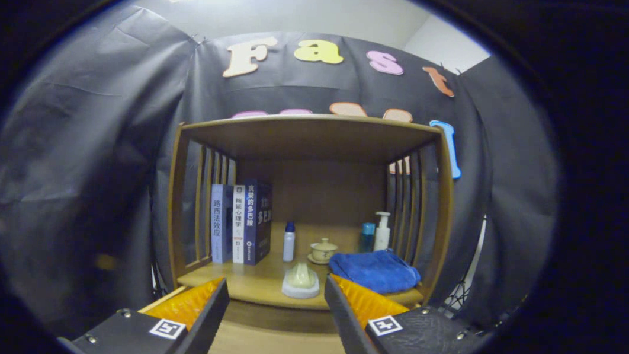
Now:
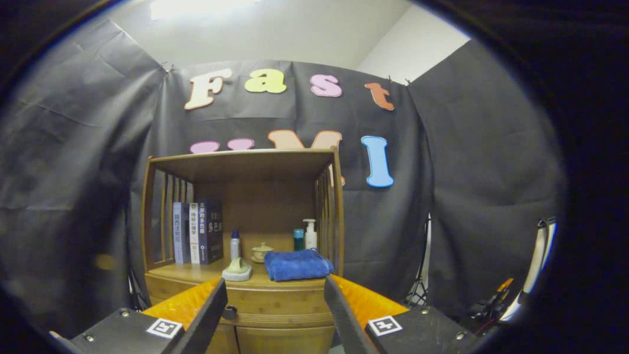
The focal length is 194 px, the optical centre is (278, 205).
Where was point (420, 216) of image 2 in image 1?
[481, 215]
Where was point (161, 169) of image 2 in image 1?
[197, 140]
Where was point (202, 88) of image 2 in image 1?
[242, 56]
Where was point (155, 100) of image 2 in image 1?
[186, 69]
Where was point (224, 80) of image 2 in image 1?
[268, 48]
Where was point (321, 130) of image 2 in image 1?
[389, 108]
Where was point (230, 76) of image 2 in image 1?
[275, 44]
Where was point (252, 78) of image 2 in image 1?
[301, 47]
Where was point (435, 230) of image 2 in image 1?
[487, 231]
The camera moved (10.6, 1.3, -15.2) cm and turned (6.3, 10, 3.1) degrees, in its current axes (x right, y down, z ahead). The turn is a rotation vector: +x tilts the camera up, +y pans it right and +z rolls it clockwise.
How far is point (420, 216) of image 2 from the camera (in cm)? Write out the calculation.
Match in image 1: (481, 215)
Lens distortion: too large to triangulate
Depth ≈ 87.3 cm
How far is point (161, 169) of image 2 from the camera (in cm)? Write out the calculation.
Match in image 1: (197, 140)
Lens distortion: too large to triangulate
Depth ≈ 56.1 cm
